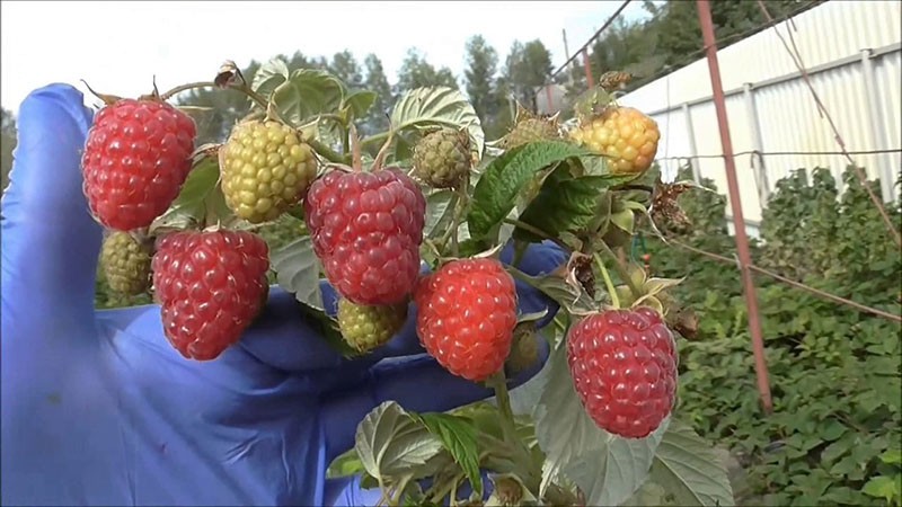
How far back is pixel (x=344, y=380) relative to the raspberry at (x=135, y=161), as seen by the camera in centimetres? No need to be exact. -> 9 cm
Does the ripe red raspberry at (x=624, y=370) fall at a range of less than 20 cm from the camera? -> no
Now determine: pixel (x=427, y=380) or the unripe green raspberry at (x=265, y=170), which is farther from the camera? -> pixel (x=427, y=380)
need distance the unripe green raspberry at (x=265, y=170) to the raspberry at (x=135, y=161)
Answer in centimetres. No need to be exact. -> 3 cm
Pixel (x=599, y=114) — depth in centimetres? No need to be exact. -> 36 cm
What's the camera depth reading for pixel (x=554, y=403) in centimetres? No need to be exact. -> 39 cm
